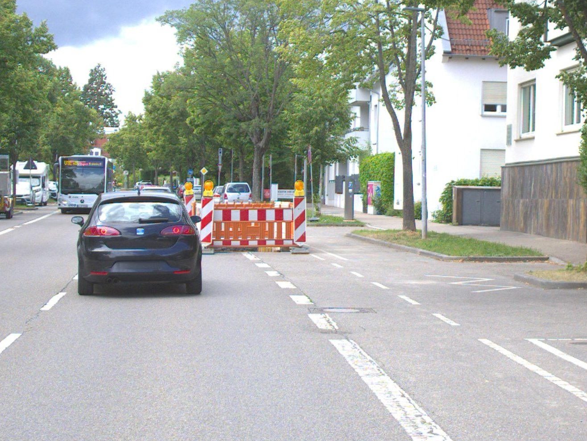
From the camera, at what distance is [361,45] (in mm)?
41140

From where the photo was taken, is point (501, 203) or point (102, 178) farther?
point (102, 178)

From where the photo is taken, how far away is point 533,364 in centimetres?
1346

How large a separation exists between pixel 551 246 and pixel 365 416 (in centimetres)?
2570

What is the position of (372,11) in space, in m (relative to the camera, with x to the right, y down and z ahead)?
(2.09, -5.50, 40.56)

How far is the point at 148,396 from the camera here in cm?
1117

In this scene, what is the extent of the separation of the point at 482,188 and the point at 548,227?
12.5 metres

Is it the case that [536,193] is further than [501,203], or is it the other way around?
[501,203]

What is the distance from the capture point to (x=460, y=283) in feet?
80.4

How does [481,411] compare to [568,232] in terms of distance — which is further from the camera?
[568,232]

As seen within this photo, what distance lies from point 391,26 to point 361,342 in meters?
28.4

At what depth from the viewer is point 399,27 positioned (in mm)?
42935

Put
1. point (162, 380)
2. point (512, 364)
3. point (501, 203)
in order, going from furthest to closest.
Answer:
point (501, 203) > point (512, 364) > point (162, 380)

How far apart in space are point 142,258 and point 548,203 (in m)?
23.2

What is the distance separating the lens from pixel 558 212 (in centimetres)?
4054

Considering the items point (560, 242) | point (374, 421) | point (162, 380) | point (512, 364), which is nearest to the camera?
point (374, 421)

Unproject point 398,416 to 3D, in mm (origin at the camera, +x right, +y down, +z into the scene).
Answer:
(712, 1317, 10352)

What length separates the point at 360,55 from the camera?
41.6 metres

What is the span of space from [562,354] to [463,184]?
44.3m

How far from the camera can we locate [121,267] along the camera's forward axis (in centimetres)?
2018

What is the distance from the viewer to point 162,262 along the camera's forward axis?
20.2 meters

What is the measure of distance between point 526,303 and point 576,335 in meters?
4.09

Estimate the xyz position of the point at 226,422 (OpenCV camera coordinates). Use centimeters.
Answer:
(-43, 131, 997)
